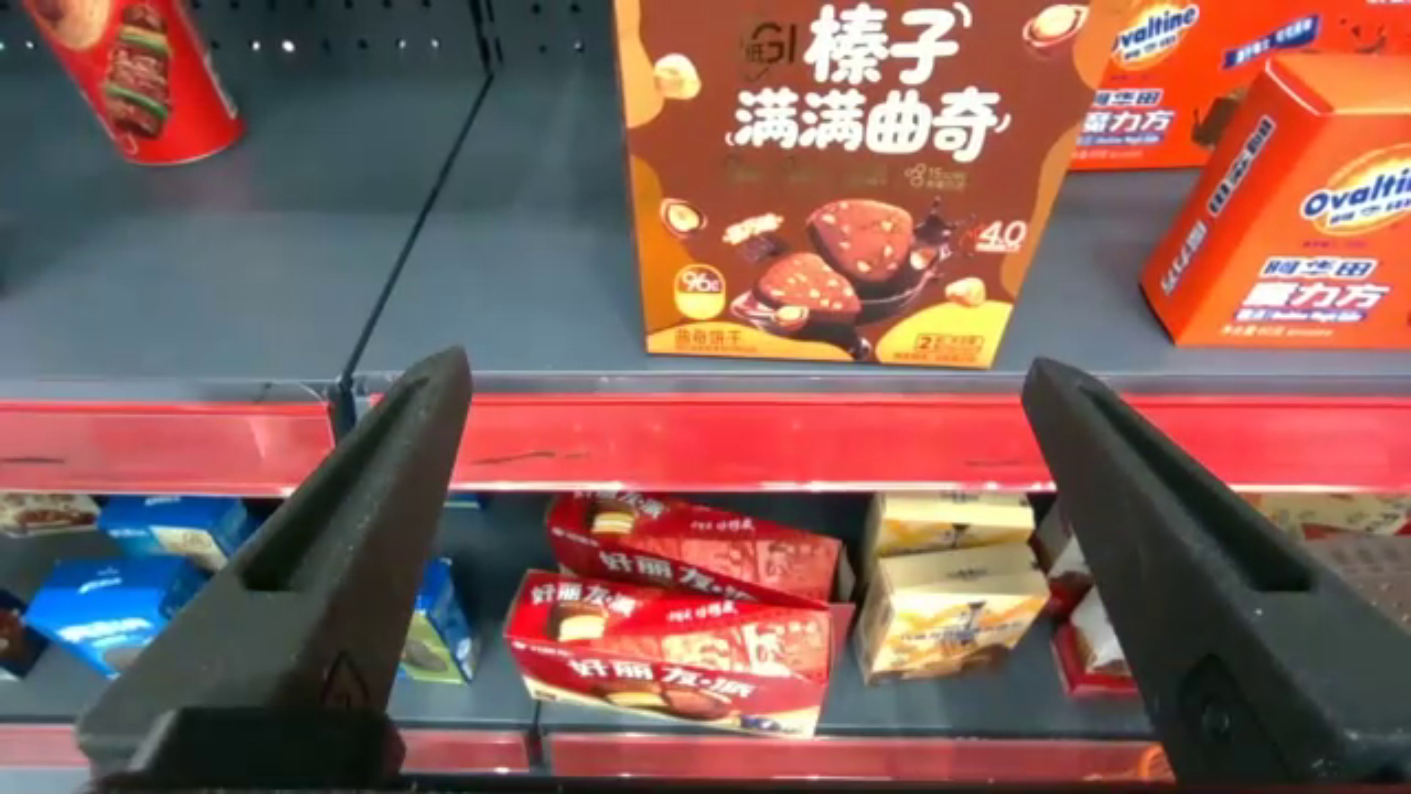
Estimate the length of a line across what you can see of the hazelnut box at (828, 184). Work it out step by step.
Real span ≈ 12.9 cm
Edge pixels: (631, 184), (1059, 184)
Span in the image = 1059 − 631 = 428 px
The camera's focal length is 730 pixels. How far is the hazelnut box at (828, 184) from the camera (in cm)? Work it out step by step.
Depth = focal length × real span ÷ span in the image = 730 × 12.9 ÷ 428 = 22.0 cm
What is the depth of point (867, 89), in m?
0.199
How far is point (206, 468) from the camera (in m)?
0.306
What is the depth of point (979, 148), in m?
0.210
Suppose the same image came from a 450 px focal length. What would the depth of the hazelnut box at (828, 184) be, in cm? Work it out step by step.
Depth = focal length × real span ÷ span in the image = 450 × 12.9 ÷ 428 = 13.6 cm
